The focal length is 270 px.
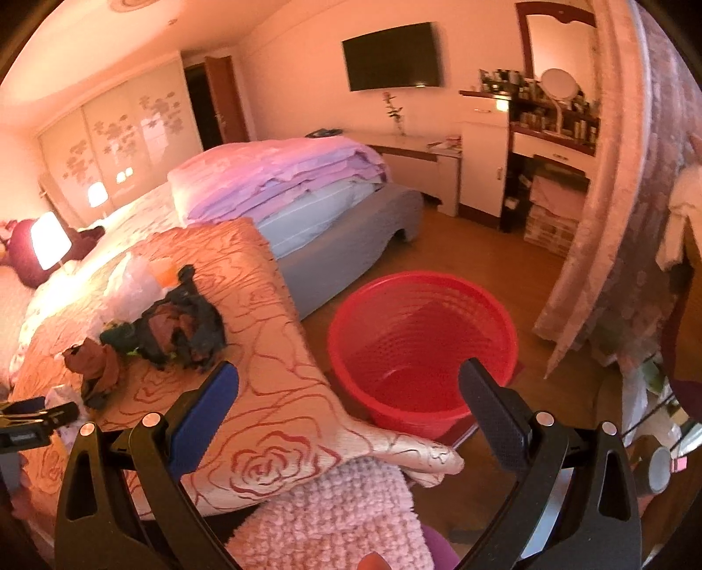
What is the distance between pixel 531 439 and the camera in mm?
56

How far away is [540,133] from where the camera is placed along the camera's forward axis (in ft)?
2.810

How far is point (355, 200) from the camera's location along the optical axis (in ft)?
3.737

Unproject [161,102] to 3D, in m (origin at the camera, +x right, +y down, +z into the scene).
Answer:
(-2.440, -2.429, 2.236)

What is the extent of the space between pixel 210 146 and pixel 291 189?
10.465 ft

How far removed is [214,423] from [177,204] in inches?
44.64

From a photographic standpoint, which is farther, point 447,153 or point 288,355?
point 447,153

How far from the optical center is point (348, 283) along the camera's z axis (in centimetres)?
115.5

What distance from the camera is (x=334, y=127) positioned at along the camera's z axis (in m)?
2.488

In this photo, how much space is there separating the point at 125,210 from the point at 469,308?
7.985ft

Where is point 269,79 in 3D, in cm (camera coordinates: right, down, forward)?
(-106.9, -283.1, 272.6)

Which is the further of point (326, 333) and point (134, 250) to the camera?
point (326, 333)

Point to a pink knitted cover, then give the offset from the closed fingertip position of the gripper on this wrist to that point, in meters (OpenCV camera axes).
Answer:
[334,518], offset (-0.012, 0.140, 0.023)

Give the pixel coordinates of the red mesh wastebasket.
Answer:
(421,342)

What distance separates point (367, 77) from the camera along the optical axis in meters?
1.726

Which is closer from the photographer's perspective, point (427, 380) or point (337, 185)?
point (427, 380)

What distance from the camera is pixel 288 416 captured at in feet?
0.574

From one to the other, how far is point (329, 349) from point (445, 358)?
20.9cm

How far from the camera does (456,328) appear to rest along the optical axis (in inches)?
13.78
